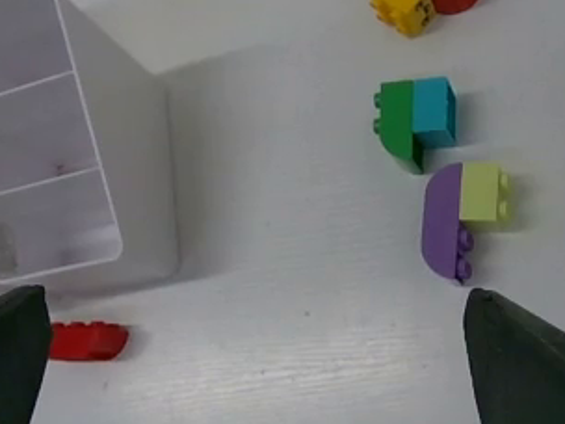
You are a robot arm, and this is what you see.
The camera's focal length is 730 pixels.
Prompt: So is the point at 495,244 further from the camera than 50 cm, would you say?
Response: No

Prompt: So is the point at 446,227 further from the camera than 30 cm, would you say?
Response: Yes

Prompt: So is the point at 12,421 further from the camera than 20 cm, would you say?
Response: No

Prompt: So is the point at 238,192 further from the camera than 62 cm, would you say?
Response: No

